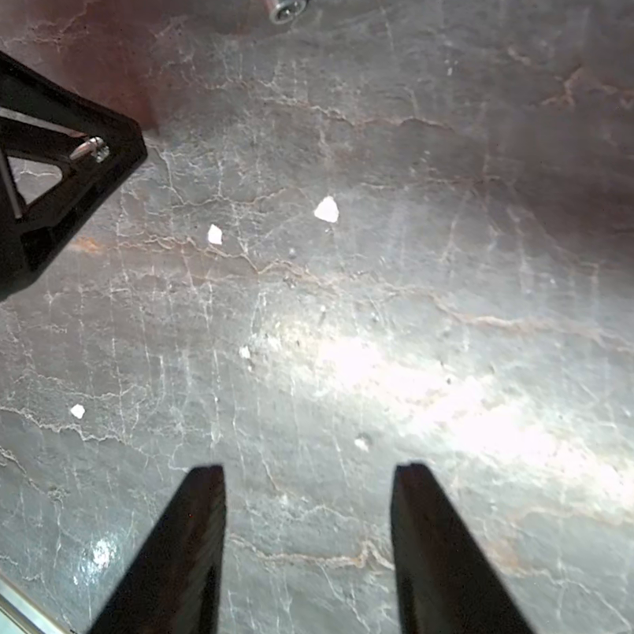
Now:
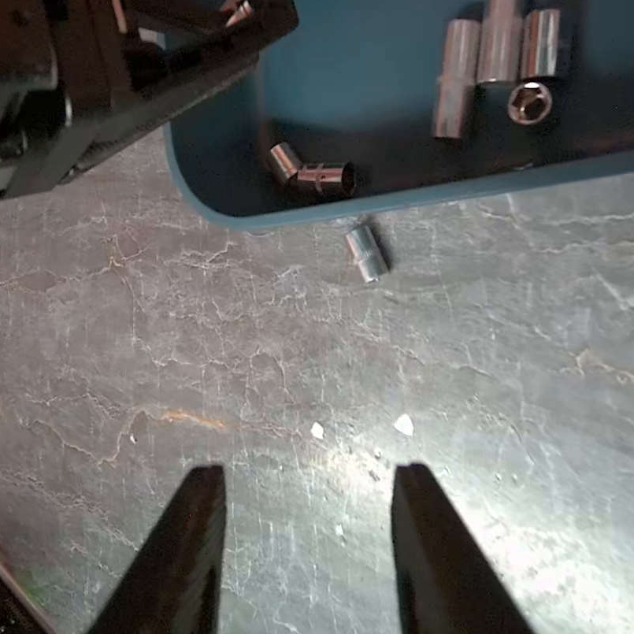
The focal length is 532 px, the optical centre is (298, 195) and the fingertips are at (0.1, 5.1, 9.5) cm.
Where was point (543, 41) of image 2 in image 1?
out of view
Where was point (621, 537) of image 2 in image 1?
[609, 312]
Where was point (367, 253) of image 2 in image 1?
out of view
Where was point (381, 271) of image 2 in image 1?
out of view
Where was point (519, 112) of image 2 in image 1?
out of view
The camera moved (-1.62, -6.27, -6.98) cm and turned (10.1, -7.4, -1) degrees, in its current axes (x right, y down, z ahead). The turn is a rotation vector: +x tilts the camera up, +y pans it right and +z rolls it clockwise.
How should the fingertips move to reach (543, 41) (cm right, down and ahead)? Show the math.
In image 1: out of view, so can't triangulate
Estimated depth ≈ 20.7 cm
Right of the camera ≈ 9.5 cm
Down from the camera ≈ -5.6 cm
From the fingertips = (right, down, depth) - fingertips = (9.5, -5.6, 20.7) - (0.1, 5.1, 9.5) = (9.4, -10.7, 11.2) cm
If I closed now, would that point be between the fingertips? no
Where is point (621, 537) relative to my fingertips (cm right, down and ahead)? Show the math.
In image 1: (609, 312)
Lens distortion: small
With the camera's turn undone = (609, 312) rotated by (-10.1, 7.4, 1) degrees = (730, 439)
Parallax in x = 730 - 621 = 109 px
Pixels from centre = 730 - 298 = 432 px
Depth = (focal length · move right - pixels from centre · move ahead) / parallax = (532 · (-1.62) - 432 · (-6.98)) / 109 = (-861.84 - (-3015.36)) / 109 = 2153.52 / 109 = 19.8 cm
Right of the camera ≈ 12.1 cm
Down from the camera ≈ 11.9 cm
From the fingertips = (right, down, depth) - fingertips = (12.1, 11.9, 19.8) - (0.1, 5.1, 9.5) = (12.0, 6.8, 10.3) cm
If I closed now, would that point be between the fingertips? no
